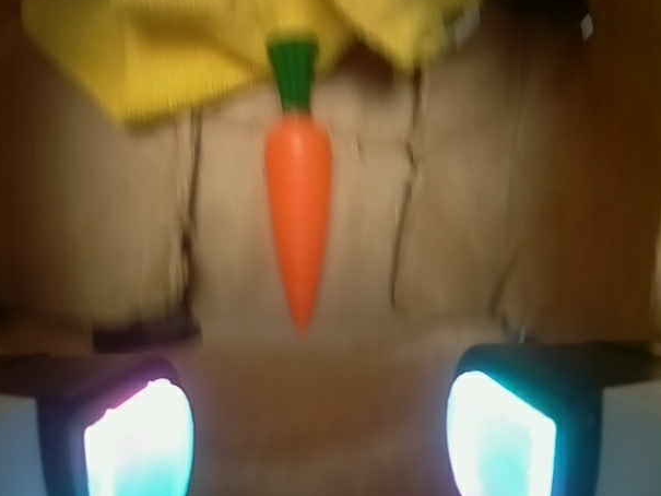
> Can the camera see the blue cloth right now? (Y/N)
N
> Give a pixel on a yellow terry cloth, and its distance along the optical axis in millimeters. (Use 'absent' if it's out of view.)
[163, 61], 145 mm
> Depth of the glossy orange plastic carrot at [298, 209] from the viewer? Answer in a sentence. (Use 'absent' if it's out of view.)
From the lens, the glossy orange plastic carrot at [298, 209] is about 156 mm away.
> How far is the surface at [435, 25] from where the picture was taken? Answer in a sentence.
The range from the camera to the surface at [435, 25] is 121 mm.
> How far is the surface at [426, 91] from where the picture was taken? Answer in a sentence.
Measured from the camera, the surface at [426, 91] is 172 mm away.
